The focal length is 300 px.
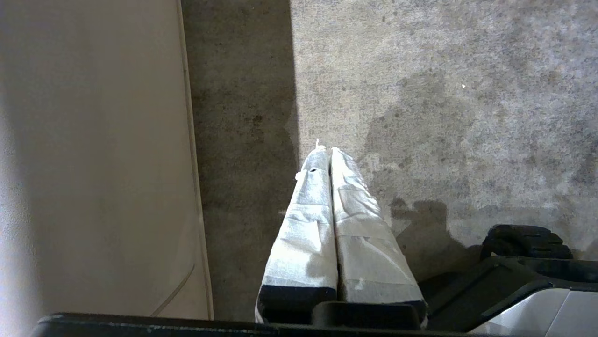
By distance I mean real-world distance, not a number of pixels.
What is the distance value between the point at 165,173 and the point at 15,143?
15.4 centimetres

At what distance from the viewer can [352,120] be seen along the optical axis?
527mm

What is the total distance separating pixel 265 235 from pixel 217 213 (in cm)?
9.8

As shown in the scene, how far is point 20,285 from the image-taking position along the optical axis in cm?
13.7

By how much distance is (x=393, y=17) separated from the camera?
0.502m

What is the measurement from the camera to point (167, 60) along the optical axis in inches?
12.24

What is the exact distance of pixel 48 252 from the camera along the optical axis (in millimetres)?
149

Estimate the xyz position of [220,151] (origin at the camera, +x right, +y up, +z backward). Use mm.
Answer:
(-142, 40, -545)

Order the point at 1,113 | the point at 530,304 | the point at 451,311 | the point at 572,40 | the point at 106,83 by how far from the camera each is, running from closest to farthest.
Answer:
the point at 1,113 < the point at 106,83 < the point at 530,304 < the point at 451,311 < the point at 572,40

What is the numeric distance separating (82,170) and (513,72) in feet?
2.002

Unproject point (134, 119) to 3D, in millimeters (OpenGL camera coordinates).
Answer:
(-127, 42, -232)

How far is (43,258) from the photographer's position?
5.73 inches

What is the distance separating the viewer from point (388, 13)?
0.502 m

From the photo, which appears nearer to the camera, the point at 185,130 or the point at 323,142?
the point at 185,130

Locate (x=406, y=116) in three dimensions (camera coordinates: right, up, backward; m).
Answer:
(0.186, 0.099, -0.521)

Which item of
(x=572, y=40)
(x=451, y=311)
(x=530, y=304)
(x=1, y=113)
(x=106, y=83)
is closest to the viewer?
(x=1, y=113)

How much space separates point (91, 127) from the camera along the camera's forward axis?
0.182 m

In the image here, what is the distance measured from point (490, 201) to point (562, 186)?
12.4cm

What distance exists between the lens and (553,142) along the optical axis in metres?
0.513

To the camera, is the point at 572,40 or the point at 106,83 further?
the point at 572,40

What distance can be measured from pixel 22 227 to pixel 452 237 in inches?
22.85

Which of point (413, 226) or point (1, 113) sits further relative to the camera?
point (413, 226)

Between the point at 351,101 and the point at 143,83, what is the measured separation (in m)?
0.355
